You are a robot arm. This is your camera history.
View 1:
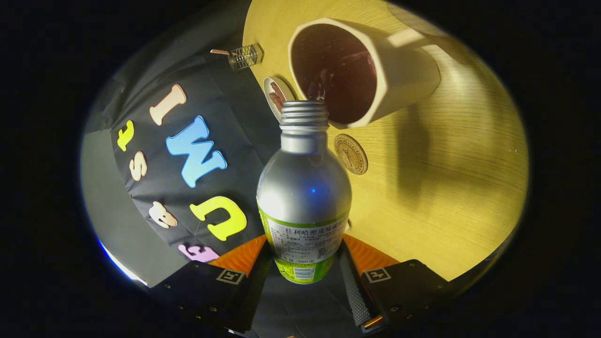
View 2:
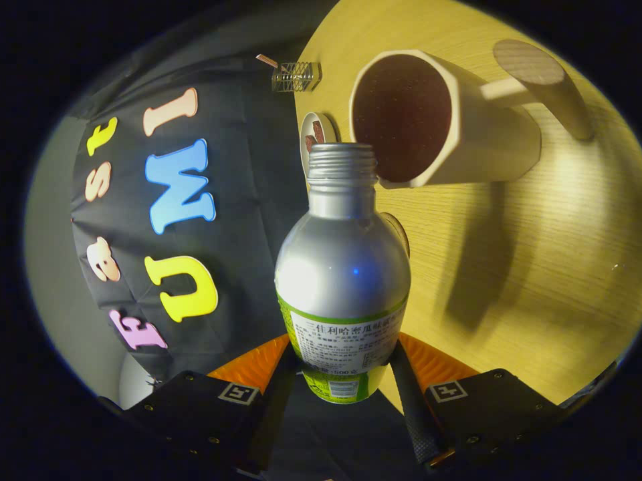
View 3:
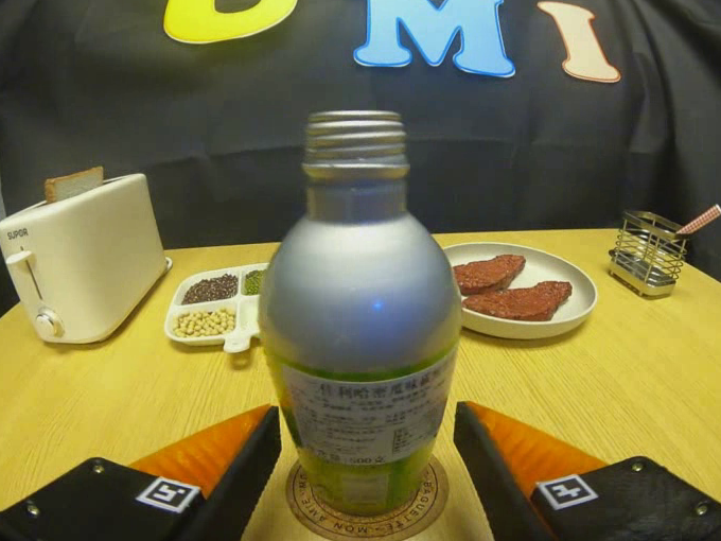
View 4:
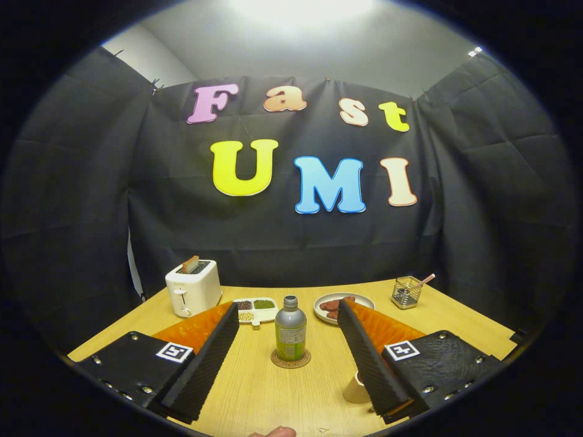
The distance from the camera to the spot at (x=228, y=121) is thirty-two inches.
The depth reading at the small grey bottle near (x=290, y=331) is twelve inches.
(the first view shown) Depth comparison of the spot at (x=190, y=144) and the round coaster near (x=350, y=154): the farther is the spot at (x=190, y=144).
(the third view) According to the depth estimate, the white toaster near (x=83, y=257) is ten inches from the camera.
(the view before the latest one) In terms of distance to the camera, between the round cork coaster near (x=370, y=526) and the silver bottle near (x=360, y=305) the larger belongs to the round cork coaster.
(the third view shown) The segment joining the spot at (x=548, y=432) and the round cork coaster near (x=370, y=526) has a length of five inches.
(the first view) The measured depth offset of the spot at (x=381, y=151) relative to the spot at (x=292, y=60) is five inches.
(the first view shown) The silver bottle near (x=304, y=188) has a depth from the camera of three inches.
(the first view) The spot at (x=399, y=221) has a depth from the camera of eleven inches.
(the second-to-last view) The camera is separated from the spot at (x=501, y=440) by four inches.
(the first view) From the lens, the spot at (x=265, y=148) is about twenty-nine inches away.
